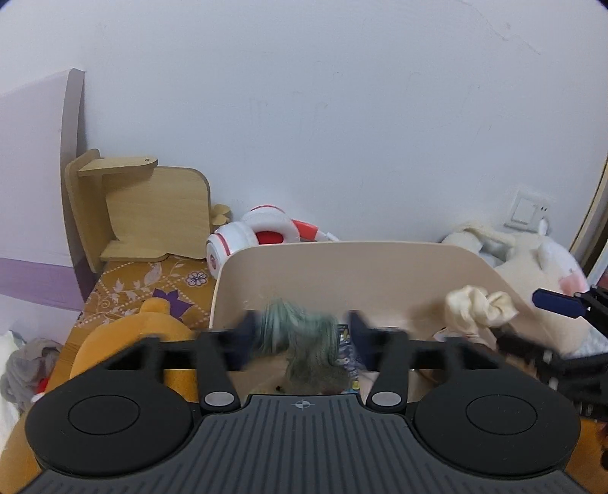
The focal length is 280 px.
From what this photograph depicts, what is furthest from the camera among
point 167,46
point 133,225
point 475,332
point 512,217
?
point 512,217

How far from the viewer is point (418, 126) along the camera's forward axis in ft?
1.23

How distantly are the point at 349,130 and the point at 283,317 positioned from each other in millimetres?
325

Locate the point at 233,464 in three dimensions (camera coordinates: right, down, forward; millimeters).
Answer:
(-13, 40, 41)

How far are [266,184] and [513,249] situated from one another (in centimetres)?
39.2

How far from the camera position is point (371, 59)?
316 mm

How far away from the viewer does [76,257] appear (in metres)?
0.33

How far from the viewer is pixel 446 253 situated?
30.8 centimetres

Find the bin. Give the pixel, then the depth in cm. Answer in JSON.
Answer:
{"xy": [380, 266], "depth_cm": 29.8}

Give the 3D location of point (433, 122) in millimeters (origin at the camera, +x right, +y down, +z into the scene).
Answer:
(196, -195, 373)

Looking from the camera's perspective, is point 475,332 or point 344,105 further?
point 344,105

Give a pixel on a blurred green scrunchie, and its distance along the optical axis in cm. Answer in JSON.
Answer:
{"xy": [304, 334], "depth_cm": 12.6}

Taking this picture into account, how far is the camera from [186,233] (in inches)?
14.41

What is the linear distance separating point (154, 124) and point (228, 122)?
0.11m

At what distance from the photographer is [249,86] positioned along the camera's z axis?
32.7 cm

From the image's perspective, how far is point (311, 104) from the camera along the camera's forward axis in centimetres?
35.0

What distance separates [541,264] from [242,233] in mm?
400

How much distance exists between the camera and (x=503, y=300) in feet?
0.78

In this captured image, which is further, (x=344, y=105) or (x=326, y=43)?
(x=344, y=105)
